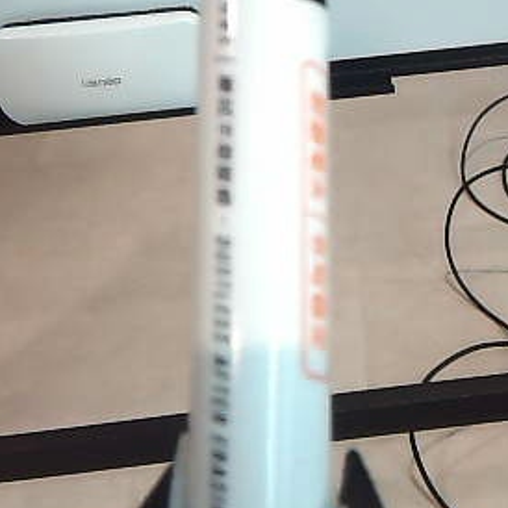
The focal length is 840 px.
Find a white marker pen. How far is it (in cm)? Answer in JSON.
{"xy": [254, 458], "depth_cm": 8.0}
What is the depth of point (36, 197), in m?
1.583
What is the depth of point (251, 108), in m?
0.085
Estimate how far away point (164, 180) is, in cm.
158.5
